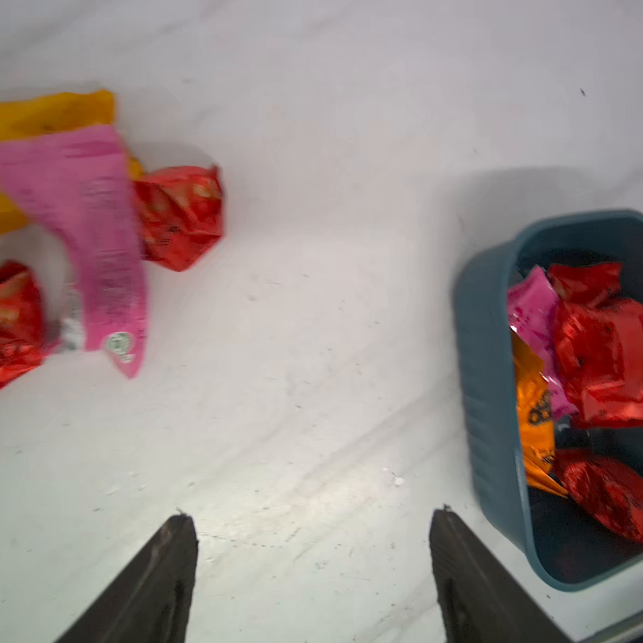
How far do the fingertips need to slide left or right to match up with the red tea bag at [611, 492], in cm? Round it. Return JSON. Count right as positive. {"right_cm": 23}
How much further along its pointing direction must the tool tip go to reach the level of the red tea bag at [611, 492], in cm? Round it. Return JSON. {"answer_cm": 12}
